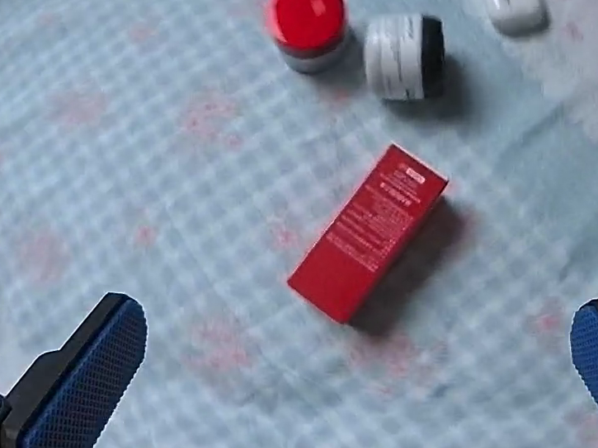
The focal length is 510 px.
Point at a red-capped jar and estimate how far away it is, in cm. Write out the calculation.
Pixel: (308, 15)
Edge pixels: (276, 45), (344, 4)
Size in the image = sqrt((344 - 276)^2 + (45 - 4)^2) = 79 px
Actual size ≈ 5.2 cm
Distance from the camera = focal length * actual size / size in the image = 510 * 5.2 / 79 = 33.6 cm
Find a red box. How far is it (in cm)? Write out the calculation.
Pixel: (399, 193)
Edge pixels: (314, 305), (421, 164)
Size in the image = sqrt((421 - 314)^2 + (305 - 164)^2) = 177 px
Actual size ≈ 10.1 cm
Distance from the camera = focal length * actual size / size in the image = 510 * 10.1 / 177 = 29.1 cm
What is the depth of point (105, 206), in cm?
33.0
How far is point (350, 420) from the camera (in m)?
0.29
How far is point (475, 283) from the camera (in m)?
0.31
